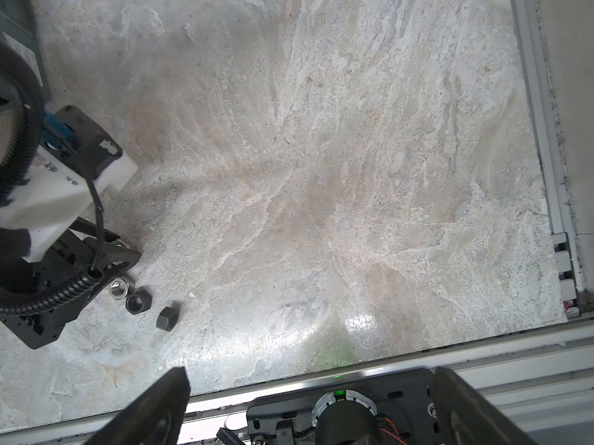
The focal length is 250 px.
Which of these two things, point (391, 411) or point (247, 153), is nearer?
point (391, 411)

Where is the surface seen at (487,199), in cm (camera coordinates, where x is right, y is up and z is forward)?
(19.9, 2.2, 25.3)

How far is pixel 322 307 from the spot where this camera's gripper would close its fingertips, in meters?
0.17

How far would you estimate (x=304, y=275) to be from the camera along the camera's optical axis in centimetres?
26.4

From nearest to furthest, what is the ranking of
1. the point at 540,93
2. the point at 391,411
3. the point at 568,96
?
the point at 391,411
the point at 540,93
the point at 568,96

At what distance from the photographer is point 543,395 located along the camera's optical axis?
0.770ft

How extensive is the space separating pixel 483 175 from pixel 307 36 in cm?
23.0

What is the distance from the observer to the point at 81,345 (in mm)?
279

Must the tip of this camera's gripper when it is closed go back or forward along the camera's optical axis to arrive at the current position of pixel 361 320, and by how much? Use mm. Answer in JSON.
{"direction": "forward", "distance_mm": 167}

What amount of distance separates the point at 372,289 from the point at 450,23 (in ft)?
0.89

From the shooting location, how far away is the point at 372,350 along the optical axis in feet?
0.83

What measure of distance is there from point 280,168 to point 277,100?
2.70 inches

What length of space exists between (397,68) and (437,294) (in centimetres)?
22.7

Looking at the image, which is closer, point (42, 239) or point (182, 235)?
point (42, 239)

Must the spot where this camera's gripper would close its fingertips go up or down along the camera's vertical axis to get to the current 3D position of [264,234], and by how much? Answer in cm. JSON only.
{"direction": "up", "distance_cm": 4.4}

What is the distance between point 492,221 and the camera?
251 mm

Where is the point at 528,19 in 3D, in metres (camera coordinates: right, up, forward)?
(0.236, 0.192, 0.258)

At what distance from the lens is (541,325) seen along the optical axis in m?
0.24

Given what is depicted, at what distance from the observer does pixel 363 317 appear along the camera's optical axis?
0.26m

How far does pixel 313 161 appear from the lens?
0.885 feet

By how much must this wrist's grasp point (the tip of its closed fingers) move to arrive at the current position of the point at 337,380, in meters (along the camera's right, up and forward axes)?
(0.039, -0.097, 0.157)

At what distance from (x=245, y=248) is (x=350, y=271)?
0.374ft

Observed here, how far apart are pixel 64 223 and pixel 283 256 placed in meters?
0.17

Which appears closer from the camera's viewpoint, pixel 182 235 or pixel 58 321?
pixel 58 321

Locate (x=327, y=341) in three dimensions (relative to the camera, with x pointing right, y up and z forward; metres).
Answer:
(0.033, -0.120, 0.259)

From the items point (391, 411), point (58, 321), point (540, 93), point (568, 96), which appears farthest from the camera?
point (568, 96)

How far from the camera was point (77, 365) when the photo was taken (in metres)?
0.28
